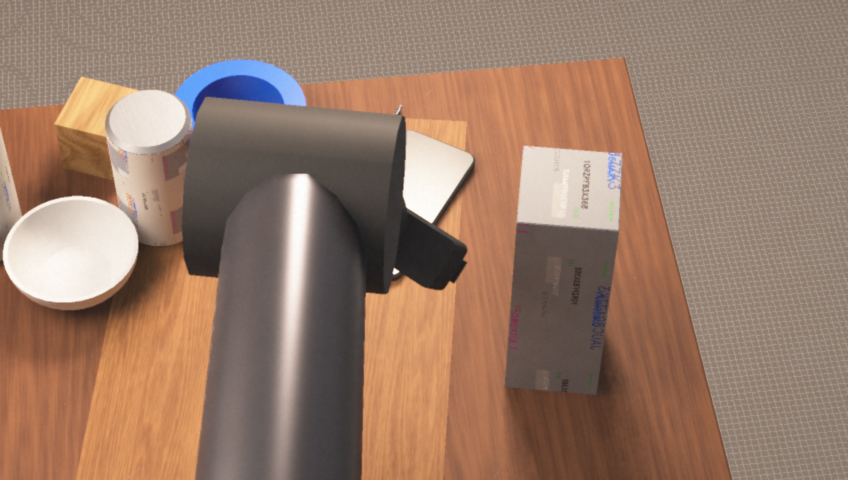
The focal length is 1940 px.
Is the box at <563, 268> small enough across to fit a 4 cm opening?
No

